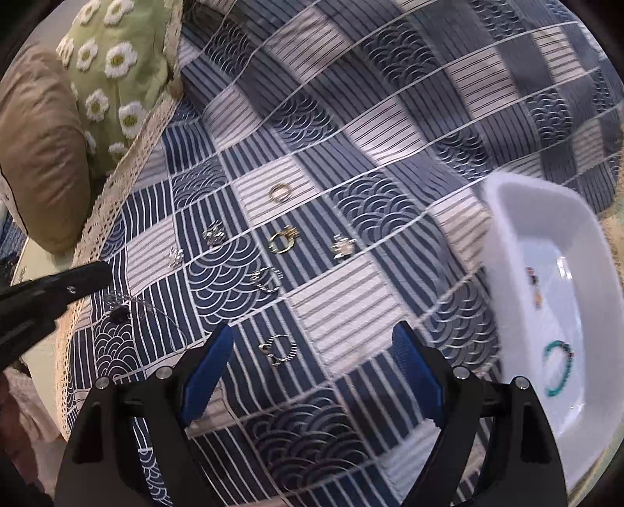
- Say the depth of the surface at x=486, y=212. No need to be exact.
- Around 21 centimetres.
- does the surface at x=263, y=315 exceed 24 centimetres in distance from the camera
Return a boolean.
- false
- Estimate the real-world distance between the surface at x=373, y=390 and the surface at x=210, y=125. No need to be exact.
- Somewhere around 36 centimetres.
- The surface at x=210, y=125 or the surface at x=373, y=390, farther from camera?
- The farther one is the surface at x=210, y=125.
